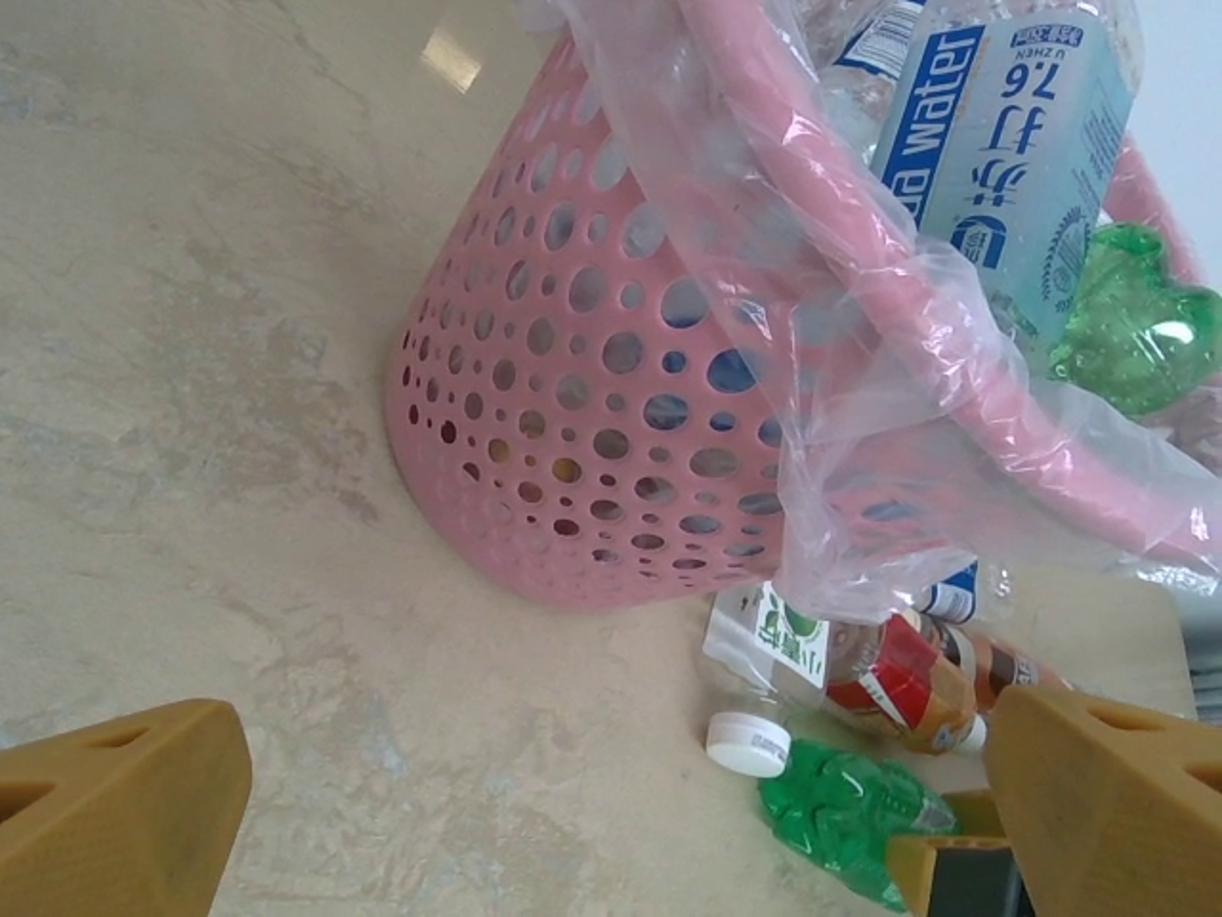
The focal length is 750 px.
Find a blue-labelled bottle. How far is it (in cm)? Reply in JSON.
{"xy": [991, 136], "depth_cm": 19.6}
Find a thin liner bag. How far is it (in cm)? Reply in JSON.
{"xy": [764, 247], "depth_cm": 14.7}
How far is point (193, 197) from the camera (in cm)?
33.2
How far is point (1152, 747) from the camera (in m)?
0.07
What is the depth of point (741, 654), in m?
0.39
